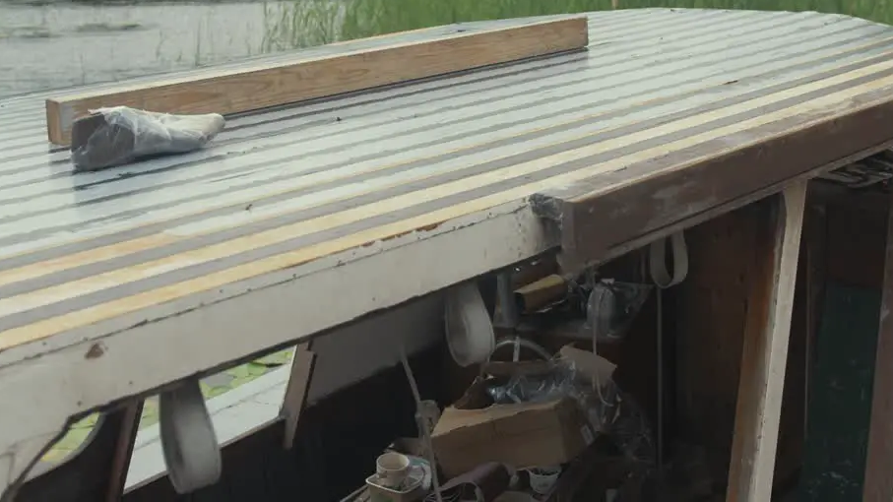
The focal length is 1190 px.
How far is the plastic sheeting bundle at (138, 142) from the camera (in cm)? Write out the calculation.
Opposite edges: (69, 147), (225, 119)
True span: about 30.7 cm
Span in pixels = sqrt((225 - 69)^2 + (147 - 119)^2) = 158 px
Distance from the camera = focal length * true span / span in pixels = 1190 * 30.7 / 158 = 231.2 cm
